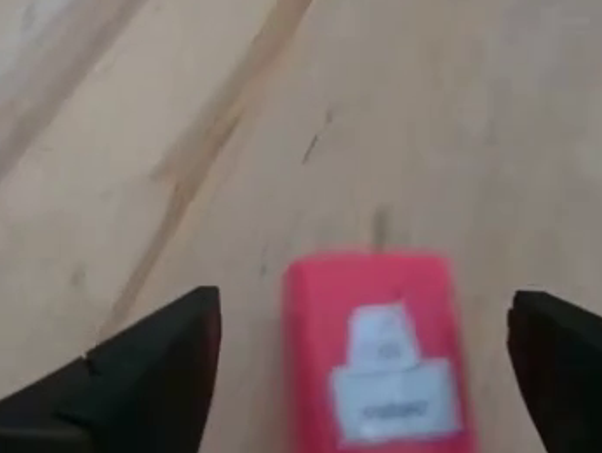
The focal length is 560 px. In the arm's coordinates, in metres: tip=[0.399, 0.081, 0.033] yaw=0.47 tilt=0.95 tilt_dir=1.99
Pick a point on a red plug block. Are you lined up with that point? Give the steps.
Red plug block: pixel (380, 415)
Spot straight below the gripper: (361, 307)
Gap right in the picture ≈ 0.003 m
Gap up in the picture ≈ -0.021 m
Picture right, in the arm's axes = (cos(yaw), sin(yaw)) = (cos(0.47), sin(0.47)) = (0.892, 0.453)
Picture up, in the arm's axes = (-sin(yaw), cos(yaw)) = (-0.453, 0.892)
Move = gap right * picture right + gap up * picture up = 0.003 * (0.892, 0.453) + (-0.021) * (-0.453, 0.892) = (0.012, -0.017) m
New position = tip + move = (0.399, 0.081) + (0.012, -0.017) = (0.411, 0.064) m
Distance to move = sqrt(0.012^2 + (-0.017)^2) = 0.021 m
Lined up (within 0.02 m)? 0.021 >= 0.02, so no
